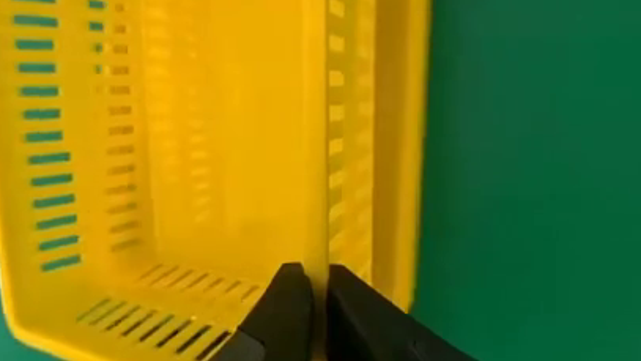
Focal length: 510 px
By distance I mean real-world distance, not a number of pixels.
<question>How far do you reckon pixel (611, 153) is from pixel (285, 289)?</question>
<answer>161 millimetres.</answer>
<question>Give the 3D distance separating pixel (427, 257) and pixel (262, 182).</question>
<answer>76 millimetres.</answer>
<question>What's the distance from my viewpoint to pixel (427, 257)?</question>
<answer>213 millimetres.</answer>
<question>Could you estimate how far pixel (422, 314) is from the camera?</question>
<answer>212 millimetres.</answer>
<question>Is pixel (285, 289) or is pixel (192, 18) the farther one from the camera?</question>
<answer>Pixel (192, 18).</answer>
